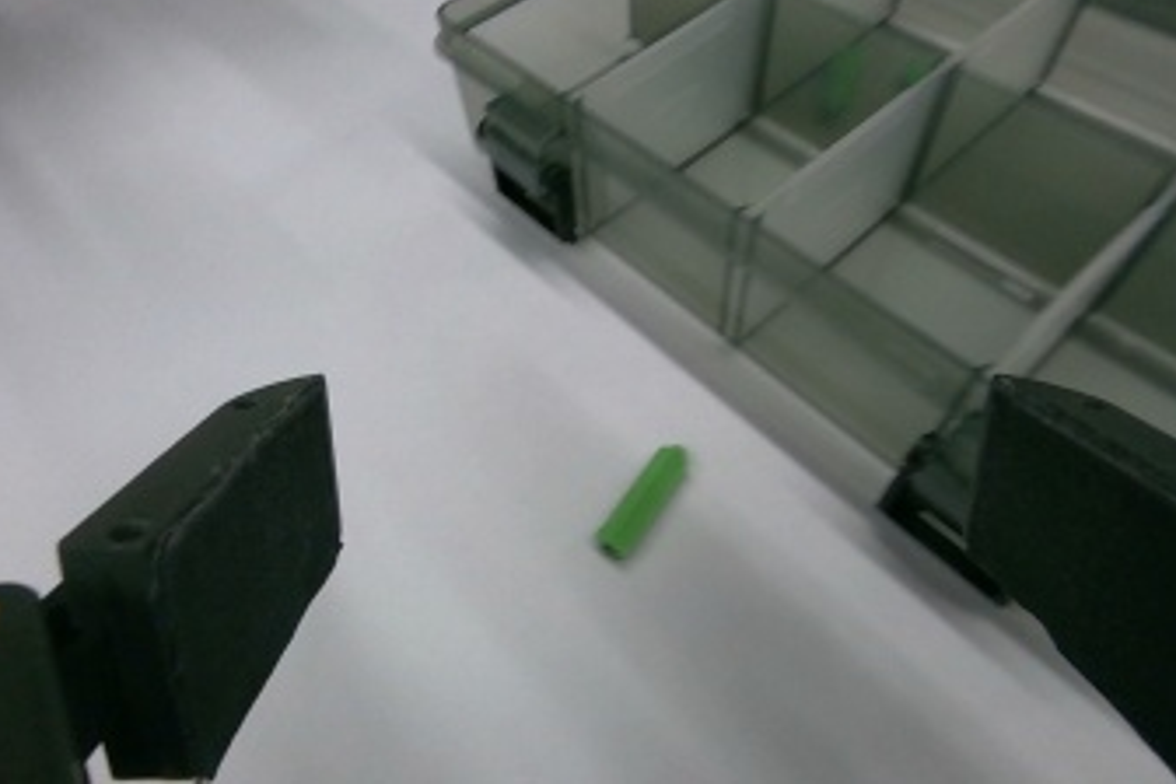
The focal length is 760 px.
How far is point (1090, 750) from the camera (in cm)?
12.0
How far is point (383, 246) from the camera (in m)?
0.20
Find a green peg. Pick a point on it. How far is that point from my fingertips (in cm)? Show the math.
Where the fingertips would meet: pixel (643, 407), depth ≈ 11.2 cm
Green peg: pixel (642, 505), depth ≈ 14.6 cm
Forward = object depth - fingertip depth = 14.6 - 11.2 = 3.4 cm
Right of the fingertips ≈ 0.2 cm
Down from the fingertips ≈ 2.1 cm
Straight-line distance = √(forward² + right² + down²) = √(3.4² + 0.2² + 2.1²) = 4.0 cm
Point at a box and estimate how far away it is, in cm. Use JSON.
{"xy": [894, 169], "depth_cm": 17.0}
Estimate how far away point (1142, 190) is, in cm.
14.0
